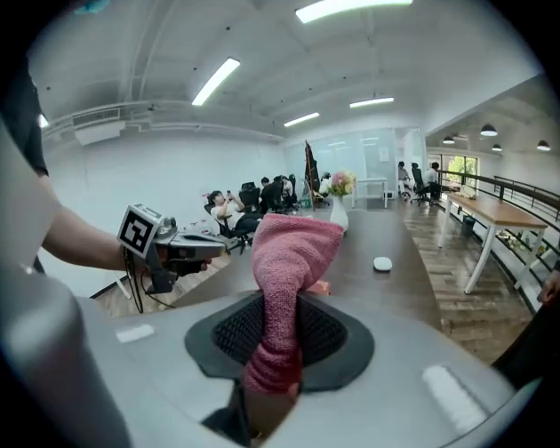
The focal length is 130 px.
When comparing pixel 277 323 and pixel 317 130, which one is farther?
pixel 317 130

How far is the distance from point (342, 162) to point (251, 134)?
320.0 centimetres

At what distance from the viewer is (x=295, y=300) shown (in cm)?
9.4

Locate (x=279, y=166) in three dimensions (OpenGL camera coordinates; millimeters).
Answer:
(-20, 2262, -5048)

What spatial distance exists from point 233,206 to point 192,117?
247.9cm

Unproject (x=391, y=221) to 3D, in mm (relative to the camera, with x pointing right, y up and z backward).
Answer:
(704, 16, -701)

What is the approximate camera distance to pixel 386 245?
50.5cm

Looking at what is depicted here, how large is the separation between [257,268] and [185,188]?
3.475 m

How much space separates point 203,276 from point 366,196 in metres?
4.775

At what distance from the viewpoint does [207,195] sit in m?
3.115

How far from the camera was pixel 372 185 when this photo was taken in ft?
12.063

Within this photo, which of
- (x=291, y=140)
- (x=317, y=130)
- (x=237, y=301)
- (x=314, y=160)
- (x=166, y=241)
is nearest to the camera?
(x=237, y=301)

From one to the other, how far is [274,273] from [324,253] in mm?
47

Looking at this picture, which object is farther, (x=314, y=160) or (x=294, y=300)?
(x=314, y=160)

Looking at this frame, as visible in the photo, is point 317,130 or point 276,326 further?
point 317,130

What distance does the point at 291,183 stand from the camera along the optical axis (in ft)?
12.799

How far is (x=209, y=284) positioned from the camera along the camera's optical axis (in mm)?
488

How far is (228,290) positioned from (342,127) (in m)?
5.351

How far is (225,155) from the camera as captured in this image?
3.397 meters

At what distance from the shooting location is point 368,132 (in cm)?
339.0

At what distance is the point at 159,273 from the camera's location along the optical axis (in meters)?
0.189

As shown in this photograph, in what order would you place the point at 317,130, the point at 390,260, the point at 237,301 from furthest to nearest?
the point at 317,130, the point at 390,260, the point at 237,301

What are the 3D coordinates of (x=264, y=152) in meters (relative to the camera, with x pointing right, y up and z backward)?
(-0.555, 2.547, -4.431)
